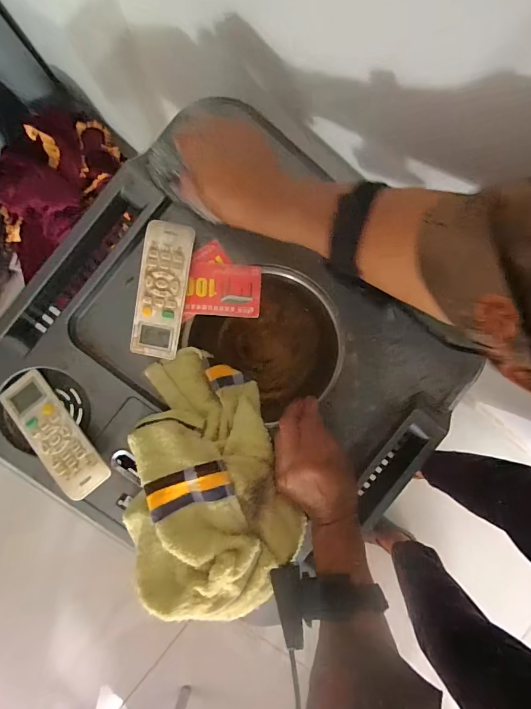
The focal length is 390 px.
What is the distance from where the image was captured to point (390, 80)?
29.2cm

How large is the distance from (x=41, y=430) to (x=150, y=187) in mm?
264

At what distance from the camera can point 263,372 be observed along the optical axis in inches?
20.23

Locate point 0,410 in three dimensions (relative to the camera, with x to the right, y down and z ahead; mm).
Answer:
(-272, 59, 414)

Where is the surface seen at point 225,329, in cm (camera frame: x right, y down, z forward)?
(-5.1, -3.1, 50.2)

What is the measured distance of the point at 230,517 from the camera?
0.368 m

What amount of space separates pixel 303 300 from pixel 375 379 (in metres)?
0.143

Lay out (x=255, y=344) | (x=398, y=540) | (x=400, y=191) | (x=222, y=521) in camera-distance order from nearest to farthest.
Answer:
(x=400, y=191) < (x=222, y=521) < (x=255, y=344) < (x=398, y=540)

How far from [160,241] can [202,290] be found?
0.062m

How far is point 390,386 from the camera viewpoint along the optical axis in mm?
434

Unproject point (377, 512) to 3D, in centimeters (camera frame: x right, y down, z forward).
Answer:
(12.9, 18.1, 43.3)

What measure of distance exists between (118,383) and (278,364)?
0.650ft

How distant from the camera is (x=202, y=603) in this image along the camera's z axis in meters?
0.356

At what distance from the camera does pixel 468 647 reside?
58.9 cm

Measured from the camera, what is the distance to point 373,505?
0.440 meters

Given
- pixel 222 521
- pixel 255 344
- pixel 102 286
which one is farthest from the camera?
pixel 255 344

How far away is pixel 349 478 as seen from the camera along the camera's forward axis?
1.322ft

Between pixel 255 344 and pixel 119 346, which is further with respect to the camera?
pixel 255 344

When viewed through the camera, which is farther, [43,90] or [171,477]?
[43,90]

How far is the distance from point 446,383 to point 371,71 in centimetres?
31.1

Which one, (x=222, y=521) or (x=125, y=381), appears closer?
(x=222, y=521)

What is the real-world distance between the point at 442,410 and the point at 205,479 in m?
0.275

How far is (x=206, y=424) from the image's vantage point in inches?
16.32
